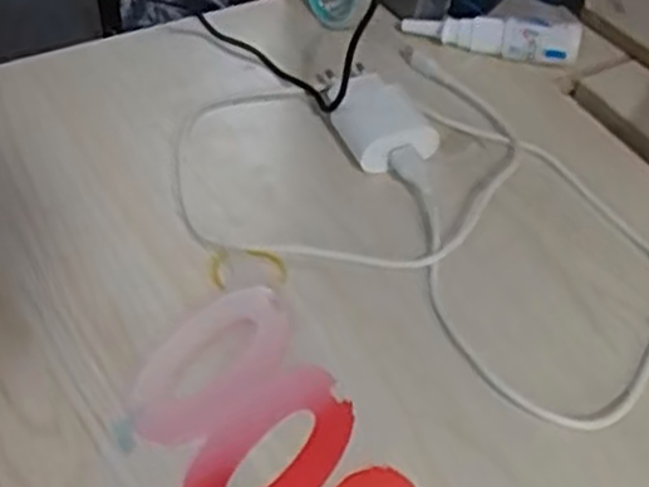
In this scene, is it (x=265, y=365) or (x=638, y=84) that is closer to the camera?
(x=265, y=365)

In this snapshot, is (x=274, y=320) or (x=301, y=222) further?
(x=301, y=222)

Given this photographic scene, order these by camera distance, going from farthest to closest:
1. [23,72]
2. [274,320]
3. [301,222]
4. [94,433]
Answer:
[23,72] → [301,222] → [274,320] → [94,433]

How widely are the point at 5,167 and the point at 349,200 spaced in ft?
0.538

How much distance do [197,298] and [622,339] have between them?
184 millimetres

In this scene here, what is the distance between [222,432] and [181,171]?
0.146 metres

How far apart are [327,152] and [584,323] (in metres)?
0.157

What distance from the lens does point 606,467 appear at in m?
0.338

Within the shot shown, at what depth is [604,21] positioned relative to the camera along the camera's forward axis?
561 millimetres

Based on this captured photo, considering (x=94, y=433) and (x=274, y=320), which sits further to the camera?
(x=274, y=320)

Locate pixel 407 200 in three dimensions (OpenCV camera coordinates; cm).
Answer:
(4.1, -2.1, 44.2)

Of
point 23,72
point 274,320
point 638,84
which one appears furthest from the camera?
point 638,84

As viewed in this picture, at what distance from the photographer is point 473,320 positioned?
38.5 cm

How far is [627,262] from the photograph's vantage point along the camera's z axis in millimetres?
418

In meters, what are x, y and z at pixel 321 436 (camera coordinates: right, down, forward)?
(-0.001, 0.075, 0.345)

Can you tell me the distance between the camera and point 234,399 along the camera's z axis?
35.2 centimetres

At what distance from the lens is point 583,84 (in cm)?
52.9

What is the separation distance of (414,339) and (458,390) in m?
0.030

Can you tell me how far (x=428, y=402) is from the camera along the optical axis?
1.178ft

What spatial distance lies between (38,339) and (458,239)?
191 mm

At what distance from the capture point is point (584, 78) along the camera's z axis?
53.2 centimetres

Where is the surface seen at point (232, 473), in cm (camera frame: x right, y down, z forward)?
(-3.4, 8.5, 33.0)

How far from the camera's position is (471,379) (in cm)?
36.6
